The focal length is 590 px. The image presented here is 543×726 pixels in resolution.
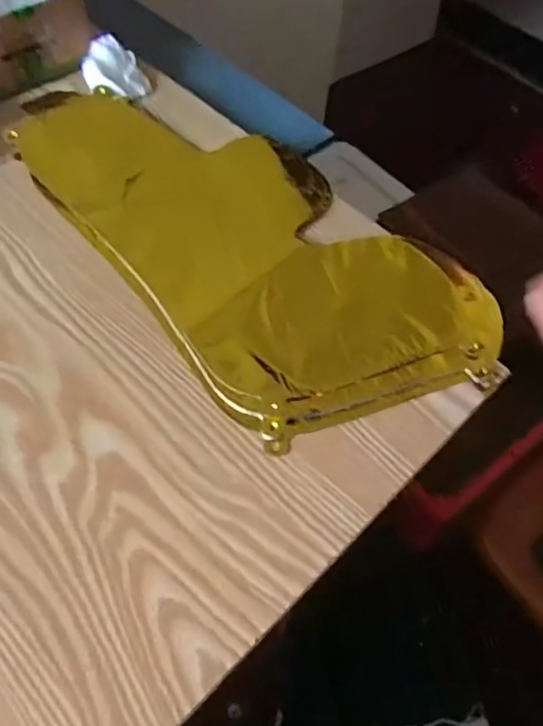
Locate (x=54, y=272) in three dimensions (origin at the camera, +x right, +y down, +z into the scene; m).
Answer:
(-0.166, -0.069, 0.451)

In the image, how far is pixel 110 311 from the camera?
43.2cm

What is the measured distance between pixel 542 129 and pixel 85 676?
1.995 m

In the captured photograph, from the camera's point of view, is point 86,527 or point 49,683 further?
point 86,527

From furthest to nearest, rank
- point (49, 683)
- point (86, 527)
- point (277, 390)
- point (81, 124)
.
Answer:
1. point (81, 124)
2. point (277, 390)
3. point (86, 527)
4. point (49, 683)

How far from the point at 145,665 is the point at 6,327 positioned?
24.6 centimetres

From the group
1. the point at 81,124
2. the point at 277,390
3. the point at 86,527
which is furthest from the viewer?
the point at 81,124

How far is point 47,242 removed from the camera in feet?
1.529

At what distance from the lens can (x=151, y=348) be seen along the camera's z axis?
0.414 metres

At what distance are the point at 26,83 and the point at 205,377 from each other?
1.187ft

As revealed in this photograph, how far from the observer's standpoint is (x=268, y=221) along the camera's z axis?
18.59 inches

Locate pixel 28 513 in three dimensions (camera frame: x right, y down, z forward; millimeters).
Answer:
(-143, 89, 349)

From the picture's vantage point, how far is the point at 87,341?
417 millimetres

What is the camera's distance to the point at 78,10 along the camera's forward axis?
560mm

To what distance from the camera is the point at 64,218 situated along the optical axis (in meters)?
0.476

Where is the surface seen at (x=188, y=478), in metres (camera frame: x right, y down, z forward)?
(-0.052, 0.072, 0.367)

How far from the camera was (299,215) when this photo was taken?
48.3 centimetres

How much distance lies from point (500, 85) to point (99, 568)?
2.043m

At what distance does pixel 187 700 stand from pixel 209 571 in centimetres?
6.3

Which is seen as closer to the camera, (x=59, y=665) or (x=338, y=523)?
(x=59, y=665)

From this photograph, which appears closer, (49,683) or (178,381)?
(49,683)

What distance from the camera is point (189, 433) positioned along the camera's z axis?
15.05 inches

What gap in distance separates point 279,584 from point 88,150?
15.33 inches
